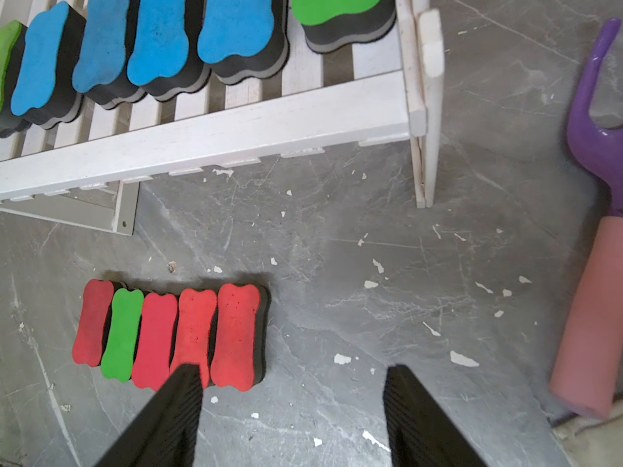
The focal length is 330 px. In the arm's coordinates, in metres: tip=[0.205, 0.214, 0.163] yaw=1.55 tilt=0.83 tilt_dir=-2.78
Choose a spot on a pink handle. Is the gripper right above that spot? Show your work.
Pink handle: pixel (593, 337)
Going straight down, the gripper lands at: (373, 333)
Gap right in the picture ~ 0.120 m
Gap up in the picture ~ 0.003 m
Picture right, in the arm's axes = (cos(yaw), sin(yaw)) = (cos(1.55), sin(1.55)) = (0.021, 1.000)
Picture up, in the arm's axes = (-sin(yaw), cos(yaw)) = (-1.000, 0.021)
Move = gap right * picture right + gap up * picture up = 0.120 * (0.021, 1.000) + 0.003 * (-1.000, 0.021) = (0.000, 0.120) m
New position = tip + move = (0.205, 0.214) + (0.000, 0.120) = (0.205, 0.334) m
Distance to move = sqrt(0.000**2 + 0.120**2) = 0.120 m
Lined up (within 0.02 m)? 0.120 >= 0.02, so no
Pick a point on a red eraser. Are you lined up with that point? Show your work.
Red eraser: pixel (159, 310)
Going straight down, the gripper lands at: (373, 333)
Gap right in the picture ~ -0.175 m
Gap up in the picture ~ 0.011 m
Picture right, in the arm's axes = (cos(yaw), sin(yaw)) = (cos(1.55), sin(1.55)) = (0.021, 1.000)
Picture up, in the arm's axes = (-sin(yaw), cos(yaw)) = (-1.000, 0.021)
Move = gap right * picture right + gap up * picture up = -0.175 * (0.021, 1.000) + 0.011 * (-1.000, 0.021) = (-0.015, -0.175) m
New position = tip + move = (0.205, 0.214) + (-0.015, -0.175) = (0.190, 0.039) m
Distance to move = sqrt((-0.015)**2 + (-0.175)**2) = 0.176 m
Lined up (within 0.02 m)? 0.176 >= 0.02, so no
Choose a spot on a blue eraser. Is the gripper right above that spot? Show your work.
Blue eraser: pixel (100, 78)
Going straight down, the gripper lands at: (373, 333)
Gap right in the picture ~ -0.111 m
Gap up in the picture ~ 0.125 m
Picture right, in the arm's axes = (cos(yaw), sin(yaw)) = (cos(1.55), sin(1.55)) = (0.021, 1.000)
Picture up, in the arm's axes = (-sin(yaw), cos(yaw)) = (-1.000, 0.021)
Move = gap right * picture right + gap up * picture up = -0.111 * (0.021, 1.000) + 0.125 * (-1.000, 0.021) = (-0.127, -0.108) m
New position = tip + move = (0.205, 0.214) + (-0.127, -0.108) = (0.078, 0.106) m
Distance to move = sqrt((-0.127)**2 + (-0.108)**2) = 0.167 m
Lined up (within 0.02 m)? 0.167 >= 0.02, so no
